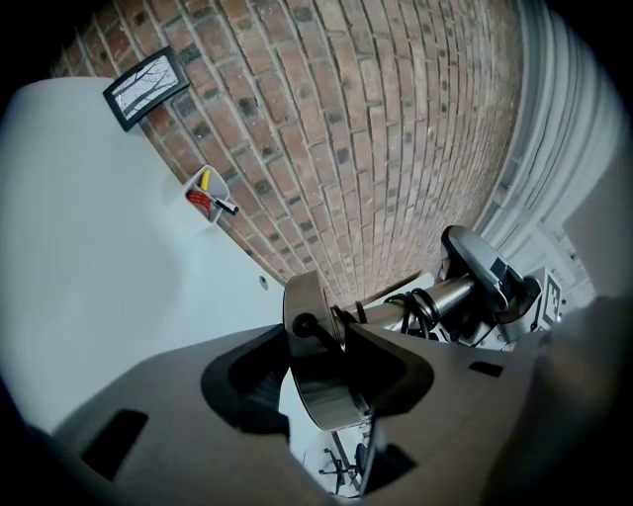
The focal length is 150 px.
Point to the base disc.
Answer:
[318, 379]

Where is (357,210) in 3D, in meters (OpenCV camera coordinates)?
(0.151, -0.155, 0.522)

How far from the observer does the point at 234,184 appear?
13.02 inches

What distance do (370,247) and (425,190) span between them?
1.233 feet

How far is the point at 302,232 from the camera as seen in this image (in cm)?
52.3

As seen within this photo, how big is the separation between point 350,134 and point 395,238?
588mm

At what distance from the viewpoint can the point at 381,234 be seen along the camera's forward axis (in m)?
0.68

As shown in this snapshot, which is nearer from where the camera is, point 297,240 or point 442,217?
point 297,240

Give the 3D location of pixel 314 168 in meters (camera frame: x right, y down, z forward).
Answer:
(-0.005, -0.224, 0.367)

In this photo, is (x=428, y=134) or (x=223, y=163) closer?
(x=223, y=163)

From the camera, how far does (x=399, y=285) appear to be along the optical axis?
1.44 metres

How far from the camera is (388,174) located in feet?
1.45

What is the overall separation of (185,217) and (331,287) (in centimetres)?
83.5

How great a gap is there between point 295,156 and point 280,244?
0.989 feet

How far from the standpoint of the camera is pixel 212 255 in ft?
1.03

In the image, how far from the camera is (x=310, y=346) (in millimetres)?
82

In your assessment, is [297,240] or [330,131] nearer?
[330,131]

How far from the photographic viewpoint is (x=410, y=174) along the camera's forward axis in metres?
0.46
